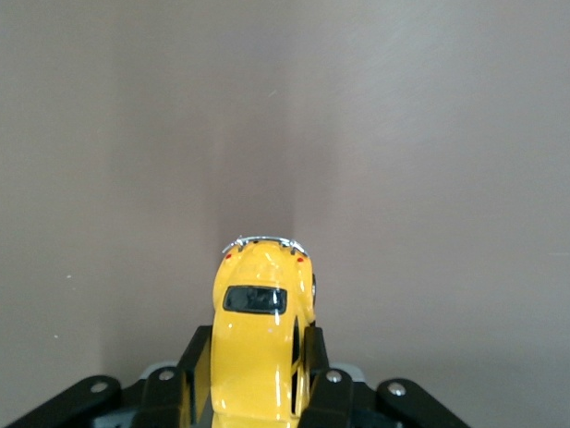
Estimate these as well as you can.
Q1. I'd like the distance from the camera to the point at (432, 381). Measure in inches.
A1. 8.9 in

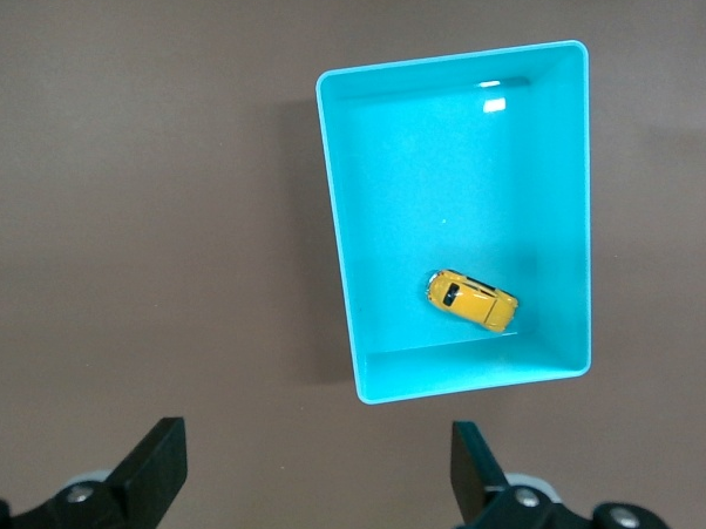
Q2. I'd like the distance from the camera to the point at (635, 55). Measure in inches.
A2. 19.5 in

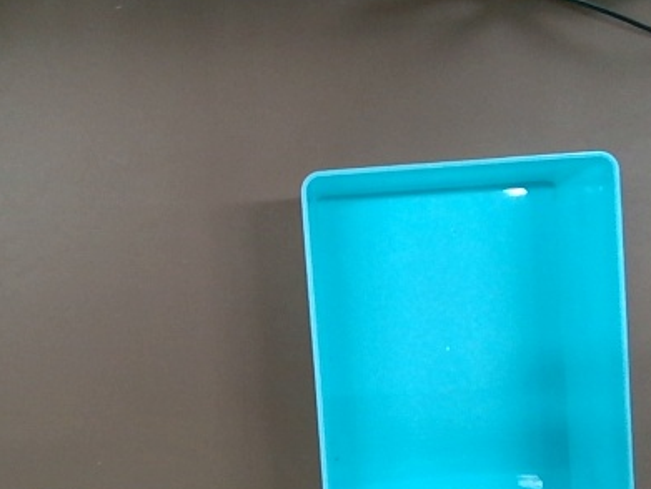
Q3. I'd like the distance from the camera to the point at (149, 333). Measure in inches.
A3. 23.0 in

